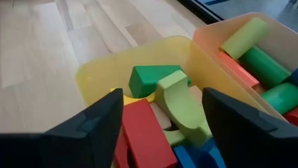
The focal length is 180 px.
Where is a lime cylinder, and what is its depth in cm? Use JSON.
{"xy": [244, 37], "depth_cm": 23.4}
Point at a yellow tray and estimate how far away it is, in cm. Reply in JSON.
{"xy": [101, 69], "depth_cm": 17.2}
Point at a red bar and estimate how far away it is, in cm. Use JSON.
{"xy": [144, 135], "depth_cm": 14.7}
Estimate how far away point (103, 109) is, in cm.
7.7
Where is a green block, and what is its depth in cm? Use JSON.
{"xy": [153, 77], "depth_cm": 18.3}
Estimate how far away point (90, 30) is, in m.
0.304
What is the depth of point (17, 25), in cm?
30.0
